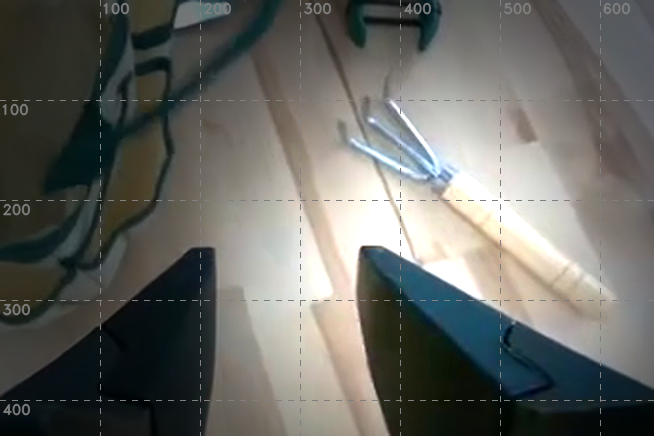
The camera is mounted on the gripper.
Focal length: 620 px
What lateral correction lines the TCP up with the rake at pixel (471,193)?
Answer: 10.5 cm to the right
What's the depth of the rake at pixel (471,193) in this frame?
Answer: 31.0 cm
